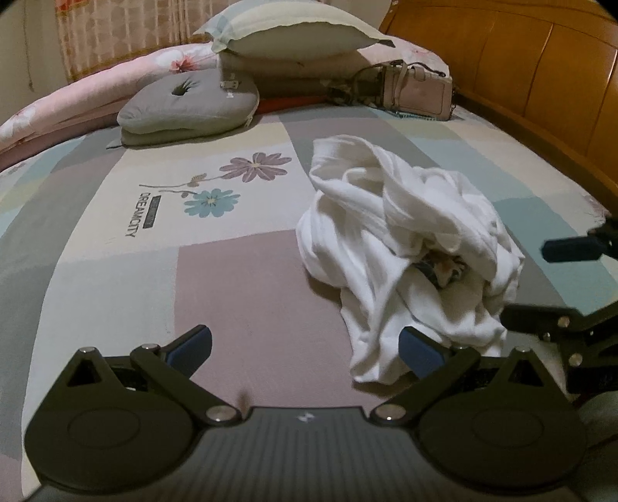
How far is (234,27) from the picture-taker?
45.0cm

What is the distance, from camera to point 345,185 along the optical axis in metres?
0.189

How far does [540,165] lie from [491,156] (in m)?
0.200

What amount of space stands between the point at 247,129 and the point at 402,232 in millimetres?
479

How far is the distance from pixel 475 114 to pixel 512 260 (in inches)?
36.29

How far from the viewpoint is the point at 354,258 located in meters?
0.199

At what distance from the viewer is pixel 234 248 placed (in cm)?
28.8

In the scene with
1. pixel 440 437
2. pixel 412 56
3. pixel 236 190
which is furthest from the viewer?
pixel 412 56

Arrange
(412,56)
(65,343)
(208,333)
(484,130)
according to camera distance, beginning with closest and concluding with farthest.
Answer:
(208,333) < (65,343) < (484,130) < (412,56)

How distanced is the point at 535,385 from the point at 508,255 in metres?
0.171

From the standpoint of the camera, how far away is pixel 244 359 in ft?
0.661

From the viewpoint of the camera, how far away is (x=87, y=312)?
217mm

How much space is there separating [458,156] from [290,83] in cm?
50.4

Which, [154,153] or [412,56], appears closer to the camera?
[154,153]

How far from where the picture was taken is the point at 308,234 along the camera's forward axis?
0.760ft

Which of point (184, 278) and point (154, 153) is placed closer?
point (184, 278)

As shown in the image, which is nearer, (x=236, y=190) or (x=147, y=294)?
(x=147, y=294)

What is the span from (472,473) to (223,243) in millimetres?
290

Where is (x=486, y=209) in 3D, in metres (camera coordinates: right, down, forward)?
(0.167, -0.047, 0.226)

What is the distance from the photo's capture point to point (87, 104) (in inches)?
22.57

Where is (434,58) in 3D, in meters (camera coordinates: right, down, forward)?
(0.463, -0.731, 0.775)

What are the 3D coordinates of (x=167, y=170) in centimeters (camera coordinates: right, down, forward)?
(-22.9, -14.8, 41.8)

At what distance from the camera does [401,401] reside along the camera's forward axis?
6.4 centimetres
